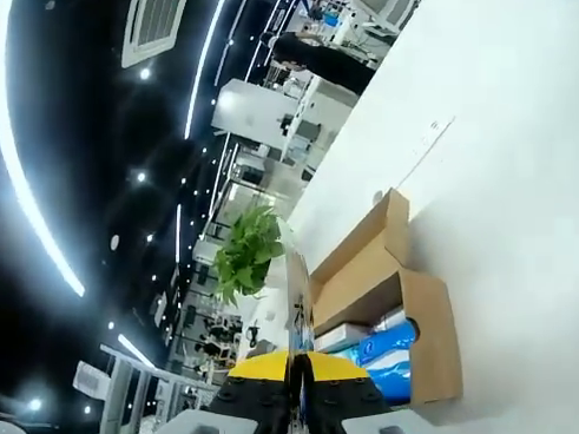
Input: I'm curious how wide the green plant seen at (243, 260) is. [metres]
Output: Probably around 0.163 m.
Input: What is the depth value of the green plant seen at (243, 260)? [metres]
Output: Maybe 0.812 m.
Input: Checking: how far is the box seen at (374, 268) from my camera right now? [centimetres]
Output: About 34.8 cm.
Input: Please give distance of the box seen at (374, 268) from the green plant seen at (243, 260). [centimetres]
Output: The distance is about 54.1 cm.
